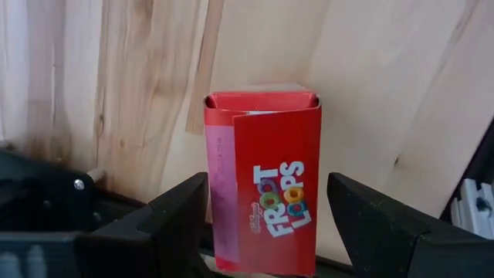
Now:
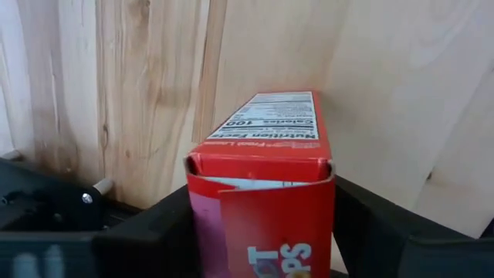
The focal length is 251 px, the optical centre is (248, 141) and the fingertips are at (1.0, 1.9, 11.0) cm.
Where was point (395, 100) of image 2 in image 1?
[366, 94]
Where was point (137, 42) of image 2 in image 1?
[139, 36]
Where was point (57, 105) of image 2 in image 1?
[55, 95]
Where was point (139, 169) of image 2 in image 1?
[132, 158]
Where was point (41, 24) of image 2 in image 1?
[47, 19]
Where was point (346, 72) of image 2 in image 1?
[324, 69]
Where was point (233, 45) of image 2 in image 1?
[227, 42]
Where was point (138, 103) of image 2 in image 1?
[136, 93]
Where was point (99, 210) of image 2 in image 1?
[89, 197]
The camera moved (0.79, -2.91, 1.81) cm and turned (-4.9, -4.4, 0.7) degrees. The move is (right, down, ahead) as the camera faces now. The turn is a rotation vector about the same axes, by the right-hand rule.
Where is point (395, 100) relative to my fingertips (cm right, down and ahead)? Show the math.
Match in image 1: (366, 94)
Lens distortion: small
Corrected for the turn = (366, 94) rotated by (4.9, 4.4, -0.7) degrees = (393, 67)
Disparity in y = 67 - 100 = -33 px
Pixels from centre = 67 - 141 = -74 px
Depth = (focal length * move down - pixels from centre * move ahead) / disparity = (251 * (-2.91) - (-74) * 1.81) / (-33) = (-730.41 - (-133.94)) / (-33) = -596.47 / (-33) = 18.1 cm
Right of the camera = (x - centre x) * depth / focal length = (395 - 248) * 18.1 / 251 = 10.6 cm
Down from the camera = (y - centre y) * depth / focal length = (100 - 141) * 18.1 / 251 = -3.0 cm
Offset = (right, down, depth) - fingertips = (10.6, -3.0, 18.1) - (1.0, 1.9, 11.0) = (9.6, -4.9, 7.1) cm
If I closed now, would that point be between the fingertips? no
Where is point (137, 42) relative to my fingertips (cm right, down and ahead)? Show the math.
Match in image 1: (139, 36)
Lens distortion: small
Corrected for the turn = (139, 36) rotated by (4.9, 4.4, -0.7) degrees = (156, 15)
Disparity in y = 15 - 42 = -27 px
Pixels from centre = 15 - 141 = -126 px
Depth = (focal length * move down - pixels from centre * move ahead) / disparity = (251 * (-2.91) - (-126) * 1.81) / (-27) = (-730.41 - (-228.06)) / (-27) = -502.35 / (-27) = 18.6 cm
Right of the camera ~ -8.4 cm
Down from the camera ~ -7.4 cm
Offset = (right, down, depth) - fingertips = (-8.4, -7.4, 18.6) - (1.0, 1.9, 11.0) = (-9.4, -9.3, 7.6) cm
If I closed now, would that point be between the fingertips? no
